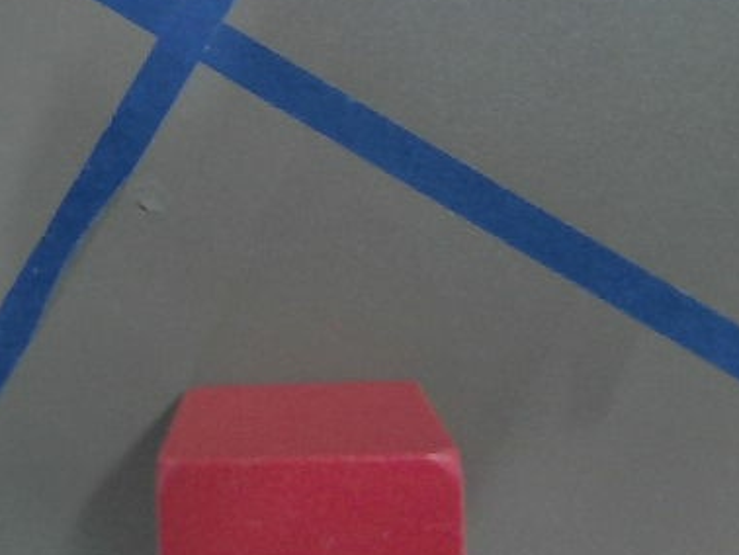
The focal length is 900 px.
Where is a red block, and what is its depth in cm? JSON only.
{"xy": [311, 497], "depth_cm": 14.7}
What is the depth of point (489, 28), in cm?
19.1
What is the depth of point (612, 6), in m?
0.19
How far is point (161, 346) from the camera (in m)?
0.20
